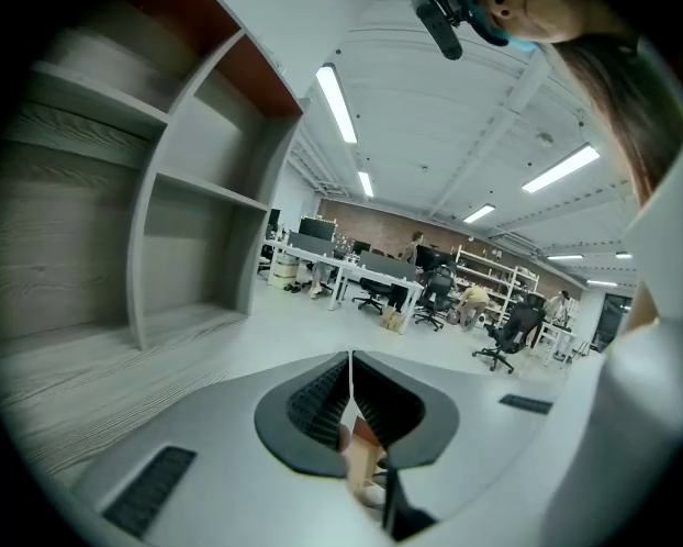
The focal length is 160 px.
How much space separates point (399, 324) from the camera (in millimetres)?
2277

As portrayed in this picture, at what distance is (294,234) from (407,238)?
312.3cm

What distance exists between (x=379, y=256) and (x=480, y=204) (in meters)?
3.036

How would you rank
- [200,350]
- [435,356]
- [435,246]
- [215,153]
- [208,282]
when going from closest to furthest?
[200,350]
[215,153]
[208,282]
[435,356]
[435,246]

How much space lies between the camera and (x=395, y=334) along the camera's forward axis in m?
2.219

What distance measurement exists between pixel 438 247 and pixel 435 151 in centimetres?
271.4

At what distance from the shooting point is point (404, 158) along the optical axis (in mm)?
2534

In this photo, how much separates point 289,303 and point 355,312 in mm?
1073

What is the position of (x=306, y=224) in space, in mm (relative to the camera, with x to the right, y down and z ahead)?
(-562, -792, 2584)

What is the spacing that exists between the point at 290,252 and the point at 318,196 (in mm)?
3110

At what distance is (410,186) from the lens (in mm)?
3444

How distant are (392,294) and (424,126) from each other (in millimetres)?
2710

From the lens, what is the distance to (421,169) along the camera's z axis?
2.669 metres

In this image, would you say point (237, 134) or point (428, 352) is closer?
point (237, 134)

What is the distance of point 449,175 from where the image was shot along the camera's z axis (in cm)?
246.3

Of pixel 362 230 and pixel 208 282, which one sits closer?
pixel 208 282

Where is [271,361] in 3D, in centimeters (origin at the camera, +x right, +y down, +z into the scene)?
(-12.7, 16.1, 26.9)

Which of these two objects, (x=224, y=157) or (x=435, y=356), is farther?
(x=435, y=356)

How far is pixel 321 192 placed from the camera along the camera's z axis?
188.81 inches

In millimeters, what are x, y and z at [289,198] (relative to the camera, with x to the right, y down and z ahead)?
(-1369, -1963, 3993)

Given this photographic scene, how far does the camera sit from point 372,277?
88.79 inches

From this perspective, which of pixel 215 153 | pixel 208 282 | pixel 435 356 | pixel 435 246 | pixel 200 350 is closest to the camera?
pixel 200 350

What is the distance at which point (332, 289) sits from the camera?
135.14 inches
